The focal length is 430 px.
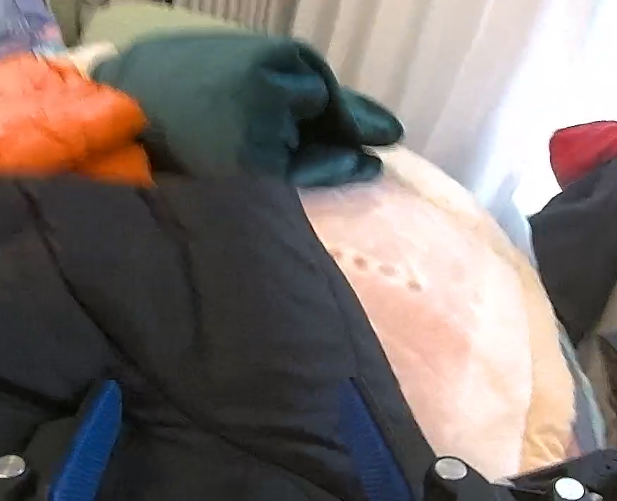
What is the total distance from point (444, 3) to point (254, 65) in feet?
2.64

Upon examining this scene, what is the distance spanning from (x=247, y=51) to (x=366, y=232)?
0.567ft

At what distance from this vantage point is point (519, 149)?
2.953ft

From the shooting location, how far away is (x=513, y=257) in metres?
0.47

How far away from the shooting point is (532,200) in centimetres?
87.3

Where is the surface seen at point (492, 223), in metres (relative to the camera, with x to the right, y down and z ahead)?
(0.232, -0.035, 0.512)

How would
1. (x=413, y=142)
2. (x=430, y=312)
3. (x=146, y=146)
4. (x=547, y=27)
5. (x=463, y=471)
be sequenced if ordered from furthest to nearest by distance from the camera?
(x=413, y=142)
(x=547, y=27)
(x=146, y=146)
(x=430, y=312)
(x=463, y=471)

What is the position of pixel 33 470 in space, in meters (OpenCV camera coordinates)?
(-0.052, 0.043, 0.064)

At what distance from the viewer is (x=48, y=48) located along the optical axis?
0.87 m

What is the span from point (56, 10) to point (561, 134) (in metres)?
1.32

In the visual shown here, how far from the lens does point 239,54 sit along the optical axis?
302mm

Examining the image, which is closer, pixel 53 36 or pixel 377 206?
pixel 377 206

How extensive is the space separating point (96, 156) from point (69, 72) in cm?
9.0

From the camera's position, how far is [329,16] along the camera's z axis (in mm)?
1036

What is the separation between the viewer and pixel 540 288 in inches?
17.12

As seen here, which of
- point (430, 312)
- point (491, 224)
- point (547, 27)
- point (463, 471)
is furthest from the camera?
point (547, 27)

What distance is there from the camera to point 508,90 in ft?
2.83

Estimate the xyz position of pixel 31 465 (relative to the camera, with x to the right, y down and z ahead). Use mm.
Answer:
(-54, 44, 67)

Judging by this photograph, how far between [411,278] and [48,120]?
0.29 metres

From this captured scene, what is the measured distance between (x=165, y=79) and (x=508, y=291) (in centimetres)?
35.7

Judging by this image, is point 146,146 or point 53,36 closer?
point 146,146

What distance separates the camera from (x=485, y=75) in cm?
87.9

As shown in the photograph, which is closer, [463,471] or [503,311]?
[463,471]
